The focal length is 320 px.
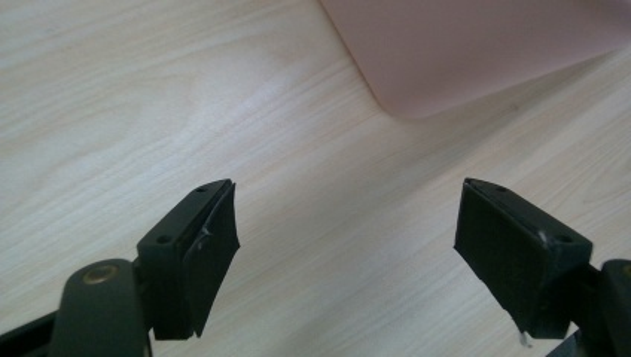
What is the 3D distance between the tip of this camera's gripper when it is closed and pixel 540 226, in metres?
0.059

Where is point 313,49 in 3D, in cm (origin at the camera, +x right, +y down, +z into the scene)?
(-0.1, -7.2, 18.1)

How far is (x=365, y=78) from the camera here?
7.26 inches

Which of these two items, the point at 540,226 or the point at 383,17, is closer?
the point at 540,226

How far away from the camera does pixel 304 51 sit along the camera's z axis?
0.589 ft

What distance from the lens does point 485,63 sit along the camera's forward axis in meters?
0.202

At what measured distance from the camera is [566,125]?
0.217 metres

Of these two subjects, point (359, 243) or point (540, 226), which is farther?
point (359, 243)

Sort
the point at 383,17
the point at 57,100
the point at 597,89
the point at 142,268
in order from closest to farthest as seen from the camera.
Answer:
the point at 142,268 < the point at 57,100 < the point at 383,17 < the point at 597,89

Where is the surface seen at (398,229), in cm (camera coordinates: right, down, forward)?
(4.9, 3.0, 19.1)

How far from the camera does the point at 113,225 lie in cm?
15.9

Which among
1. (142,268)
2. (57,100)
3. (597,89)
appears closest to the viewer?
(142,268)

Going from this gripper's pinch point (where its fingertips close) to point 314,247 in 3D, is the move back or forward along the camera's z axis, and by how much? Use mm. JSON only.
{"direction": "forward", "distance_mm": 67}

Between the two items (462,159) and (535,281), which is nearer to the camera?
(535,281)

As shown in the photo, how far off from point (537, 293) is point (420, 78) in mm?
153

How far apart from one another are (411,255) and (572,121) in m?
0.147

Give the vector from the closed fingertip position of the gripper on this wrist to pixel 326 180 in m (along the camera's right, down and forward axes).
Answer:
(-0.003, -0.006, 0.069)

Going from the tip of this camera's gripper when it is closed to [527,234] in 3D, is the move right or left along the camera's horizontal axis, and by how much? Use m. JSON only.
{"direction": "right", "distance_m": 0.037}

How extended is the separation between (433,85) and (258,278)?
15.3 cm

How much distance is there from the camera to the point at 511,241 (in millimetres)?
76

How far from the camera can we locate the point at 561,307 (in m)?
0.068

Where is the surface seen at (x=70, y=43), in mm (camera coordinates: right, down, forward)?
(-119, -66, 156)

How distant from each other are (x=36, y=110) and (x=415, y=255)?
212 millimetres

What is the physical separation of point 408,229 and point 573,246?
0.129m

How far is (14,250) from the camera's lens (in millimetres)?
150

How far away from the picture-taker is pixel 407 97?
7.54 inches
